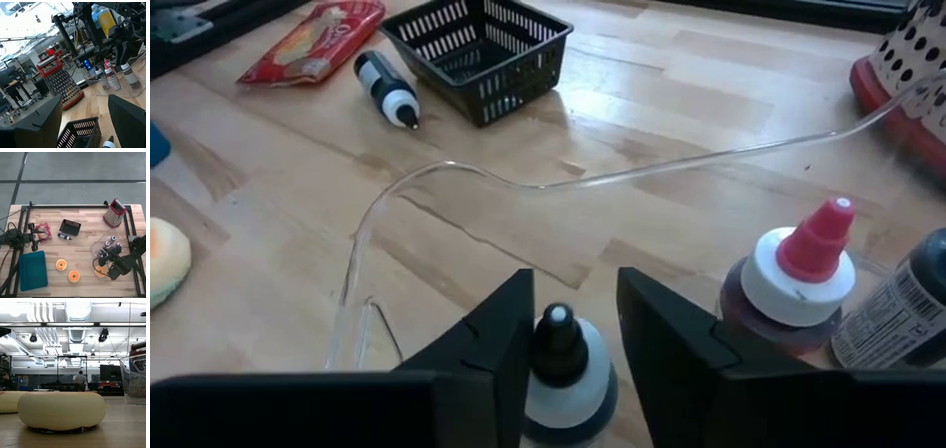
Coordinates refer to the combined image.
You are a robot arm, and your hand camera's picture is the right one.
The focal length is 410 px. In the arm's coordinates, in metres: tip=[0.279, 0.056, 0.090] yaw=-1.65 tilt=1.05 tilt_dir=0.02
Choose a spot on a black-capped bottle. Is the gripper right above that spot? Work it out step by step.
Black-capped bottle: at (566, 372)
Going straight down, the gripper lands at: (607, 405)
Gap right in the image ~ -0.005 m
Gap up in the image ~ -0.023 m (measured in the arm's xy plane; from this camera angle, the point appears above the landing spot)
Image right, in the arm's axes = (cos(yaw), sin(yaw)) = (cos(-1.65), sin(-1.65)) = (-0.079, -0.997)
Image up, in the arm's axes = (-sin(yaw), cos(yaw)) = (0.997, -0.079)
Move = gap right * image right + gap up * image up = -0.005 * (-0.079, -0.997) + (-0.023) * (0.997, -0.079) = (-0.023, 0.007) m
Goal = tip + move = (0.279, 0.056) + (-0.023, 0.007) = (0.256, 0.063) m
Length of the move = sqrt((-0.023)**2 + 0.007**2) = 0.024 m
Lined up (within 0.02 m)? 0.024 >= 0.02, so no
